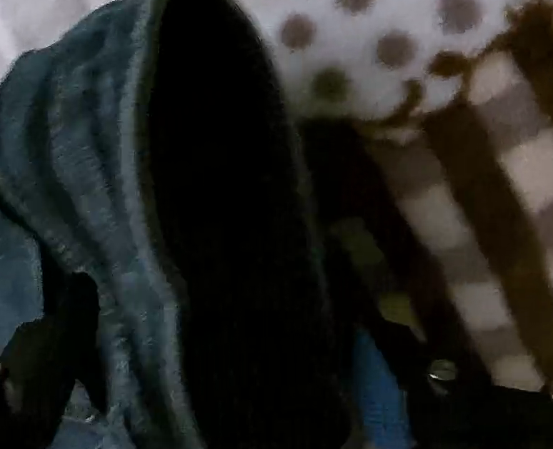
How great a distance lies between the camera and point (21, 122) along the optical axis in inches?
3.76

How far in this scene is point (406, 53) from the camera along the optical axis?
9.9 centimetres

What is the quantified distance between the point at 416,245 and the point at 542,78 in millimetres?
54

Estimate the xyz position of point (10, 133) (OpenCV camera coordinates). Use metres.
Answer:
(-0.069, -0.023, 0.098)

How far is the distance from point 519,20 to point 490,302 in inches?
2.81

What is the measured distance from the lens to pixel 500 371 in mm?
113

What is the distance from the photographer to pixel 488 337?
0.112 m

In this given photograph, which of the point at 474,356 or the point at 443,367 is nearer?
the point at 443,367

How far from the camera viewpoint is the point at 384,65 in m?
0.102

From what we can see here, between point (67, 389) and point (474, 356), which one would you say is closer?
point (67, 389)

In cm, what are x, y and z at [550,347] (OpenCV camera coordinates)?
(7.8, 3.7, 10.4)

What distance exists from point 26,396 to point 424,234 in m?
0.099

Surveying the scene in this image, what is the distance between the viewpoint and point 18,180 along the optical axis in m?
0.098

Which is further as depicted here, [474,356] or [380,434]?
[474,356]

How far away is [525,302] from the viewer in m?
0.104

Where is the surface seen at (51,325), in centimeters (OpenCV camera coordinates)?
(-4.8, 2.3, 8.5)

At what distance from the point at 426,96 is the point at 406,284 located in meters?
0.051

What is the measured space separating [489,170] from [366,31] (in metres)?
0.046

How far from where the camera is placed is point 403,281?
0.388 ft

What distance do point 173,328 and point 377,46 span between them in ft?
0.265

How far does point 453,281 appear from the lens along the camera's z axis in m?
0.112
